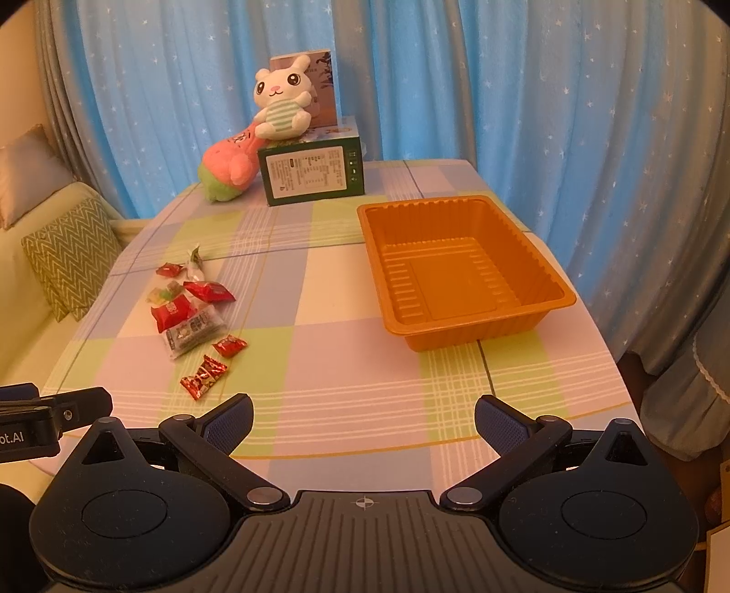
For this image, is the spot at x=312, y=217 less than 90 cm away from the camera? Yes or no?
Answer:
yes
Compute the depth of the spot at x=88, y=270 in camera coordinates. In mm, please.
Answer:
1013 mm
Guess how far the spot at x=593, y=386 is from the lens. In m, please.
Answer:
0.313 m
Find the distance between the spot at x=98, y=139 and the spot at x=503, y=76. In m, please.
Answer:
1.571 m
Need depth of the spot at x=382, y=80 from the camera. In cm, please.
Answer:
74.7 cm
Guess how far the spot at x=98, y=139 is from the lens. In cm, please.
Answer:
101.2 cm
